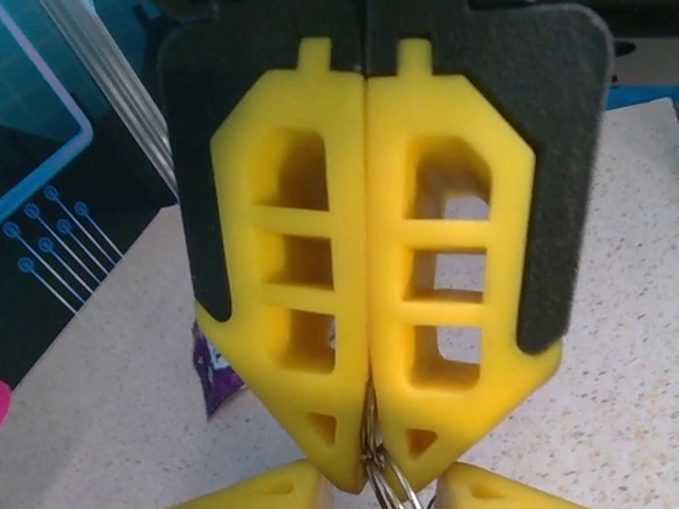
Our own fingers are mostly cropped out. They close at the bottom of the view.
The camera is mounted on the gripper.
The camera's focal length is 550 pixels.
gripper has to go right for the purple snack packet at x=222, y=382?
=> No.
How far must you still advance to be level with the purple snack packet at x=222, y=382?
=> 0.305 metres.
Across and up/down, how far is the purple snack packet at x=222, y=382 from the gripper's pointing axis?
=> Left by 0.137 metres; down by 0.205 metres.
